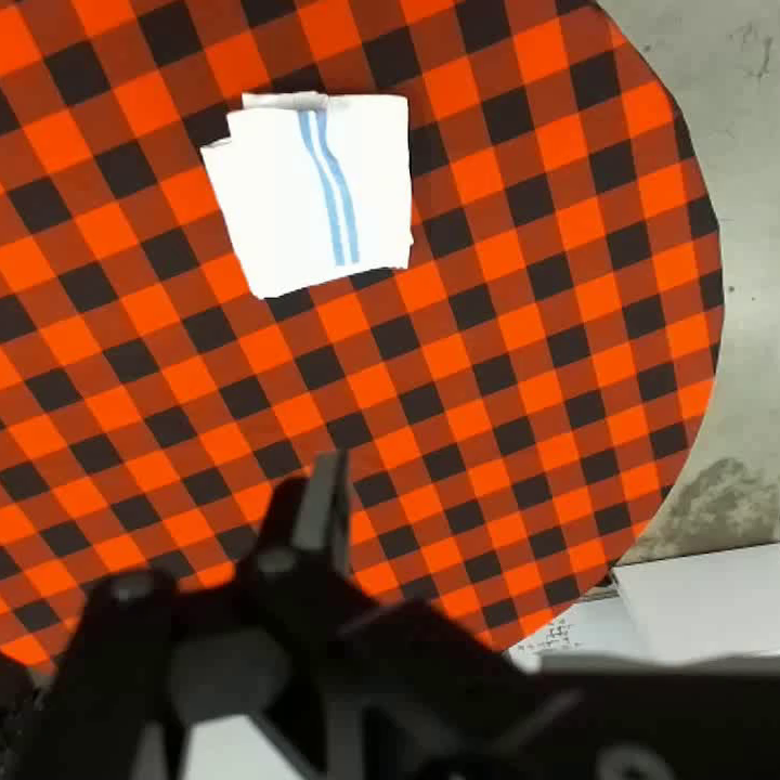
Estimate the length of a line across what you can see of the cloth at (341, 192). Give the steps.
True size ≈ 16.6 cm
Endpoints: (217, 197), (410, 190)
Size in the image = sqrt((410 - 217)^2 + (197 - 190)^2) = 193 px
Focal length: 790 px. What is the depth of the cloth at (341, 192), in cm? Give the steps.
Depth = focal length * true size / size in the image = 790 * 16.6 / 193 = 67.9 cm
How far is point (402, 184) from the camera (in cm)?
67.0
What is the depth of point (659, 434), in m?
0.888
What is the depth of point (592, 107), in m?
0.700
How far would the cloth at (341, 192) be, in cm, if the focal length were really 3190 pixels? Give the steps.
Depth = focal length * true size / size in the image = 3190 * 16.6 / 193 = 274.4 cm
